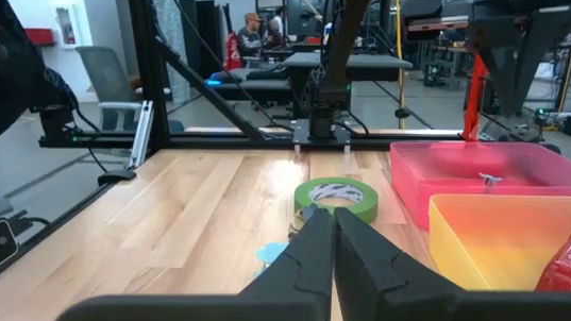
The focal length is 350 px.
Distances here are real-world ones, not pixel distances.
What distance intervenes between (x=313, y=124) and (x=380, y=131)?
203 millimetres

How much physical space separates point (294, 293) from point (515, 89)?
0.287 m

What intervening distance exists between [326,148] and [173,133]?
0.361 meters

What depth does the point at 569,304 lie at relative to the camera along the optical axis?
3.3 cm

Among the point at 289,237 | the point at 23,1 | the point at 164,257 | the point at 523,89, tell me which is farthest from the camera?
the point at 23,1

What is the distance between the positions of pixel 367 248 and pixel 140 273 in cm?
36.3

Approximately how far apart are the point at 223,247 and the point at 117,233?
14.8cm

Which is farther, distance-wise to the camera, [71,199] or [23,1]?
[23,1]

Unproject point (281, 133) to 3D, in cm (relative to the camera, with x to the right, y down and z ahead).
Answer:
(-0.9, -6.4, 81.3)

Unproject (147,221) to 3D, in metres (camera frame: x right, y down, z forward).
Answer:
(-0.190, 0.084, 0.481)

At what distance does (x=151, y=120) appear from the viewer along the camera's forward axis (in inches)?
29.13

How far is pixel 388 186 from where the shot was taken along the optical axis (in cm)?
57.3

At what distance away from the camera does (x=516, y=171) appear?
584 mm

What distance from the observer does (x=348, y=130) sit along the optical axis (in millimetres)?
773

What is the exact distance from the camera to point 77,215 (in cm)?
50.2

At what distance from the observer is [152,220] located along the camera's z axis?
0.484 meters

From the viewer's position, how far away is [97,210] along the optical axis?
20.23 inches

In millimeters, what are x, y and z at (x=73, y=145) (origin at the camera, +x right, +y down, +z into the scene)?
(-477, -35, 794)

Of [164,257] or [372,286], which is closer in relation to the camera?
[372,286]

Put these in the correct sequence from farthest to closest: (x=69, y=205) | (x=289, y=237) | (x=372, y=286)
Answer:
(x=69, y=205), (x=289, y=237), (x=372, y=286)

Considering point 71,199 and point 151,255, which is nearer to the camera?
point 151,255

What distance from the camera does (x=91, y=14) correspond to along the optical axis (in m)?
4.138

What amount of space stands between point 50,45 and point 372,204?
15.314 feet
